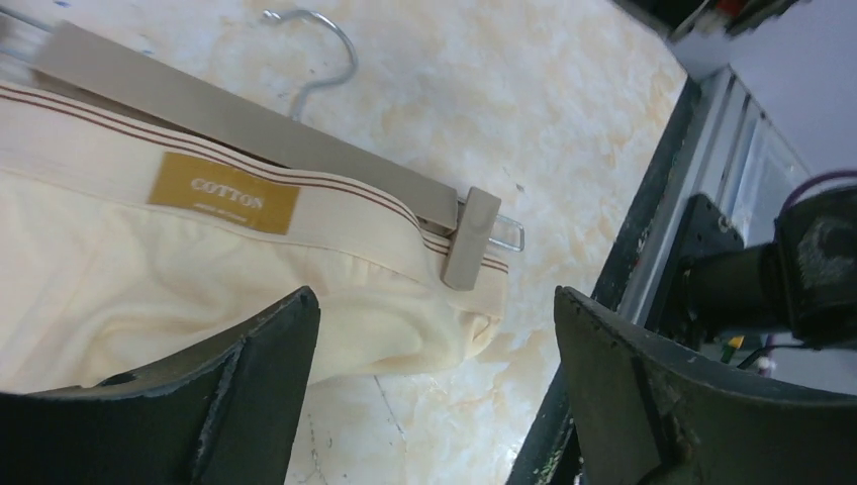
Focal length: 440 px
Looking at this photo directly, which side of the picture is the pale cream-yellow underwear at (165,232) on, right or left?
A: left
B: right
A
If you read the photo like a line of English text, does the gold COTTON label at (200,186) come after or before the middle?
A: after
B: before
B
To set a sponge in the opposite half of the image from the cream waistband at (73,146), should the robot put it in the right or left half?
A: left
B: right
B
